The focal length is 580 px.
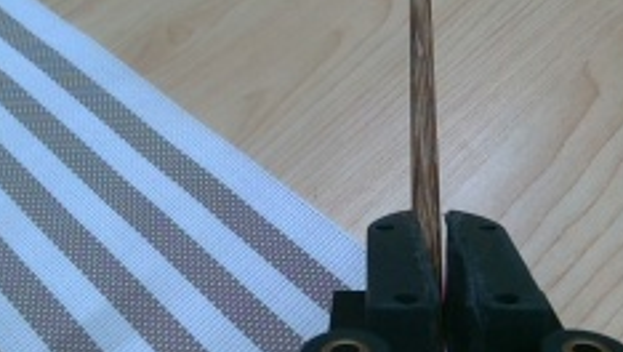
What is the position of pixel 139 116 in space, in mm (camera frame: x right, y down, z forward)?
(-69, -24, 248)

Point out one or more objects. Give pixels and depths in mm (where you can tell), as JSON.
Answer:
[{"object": "thin dark wooden stick", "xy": [421, 70]}, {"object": "striped placemat", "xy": [62, 217], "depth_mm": 221}]

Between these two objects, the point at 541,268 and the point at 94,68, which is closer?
the point at 541,268

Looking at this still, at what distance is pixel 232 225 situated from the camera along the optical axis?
0.209m

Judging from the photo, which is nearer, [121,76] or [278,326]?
[278,326]

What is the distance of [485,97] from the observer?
22.9cm

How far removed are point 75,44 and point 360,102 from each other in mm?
137

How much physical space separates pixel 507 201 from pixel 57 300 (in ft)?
0.517

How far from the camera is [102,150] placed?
0.239 meters

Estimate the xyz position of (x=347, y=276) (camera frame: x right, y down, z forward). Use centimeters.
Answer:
(1.2, 3.3, 19.0)

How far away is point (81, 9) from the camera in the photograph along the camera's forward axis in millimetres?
297

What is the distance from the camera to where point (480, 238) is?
9.1cm

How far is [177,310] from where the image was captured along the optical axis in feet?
0.628

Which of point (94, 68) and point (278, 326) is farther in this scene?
point (94, 68)

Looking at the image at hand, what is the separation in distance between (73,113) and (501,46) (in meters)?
0.182

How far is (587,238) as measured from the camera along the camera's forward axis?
7.28 inches

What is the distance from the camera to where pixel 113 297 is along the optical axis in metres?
0.198

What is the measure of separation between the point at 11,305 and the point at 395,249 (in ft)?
0.528
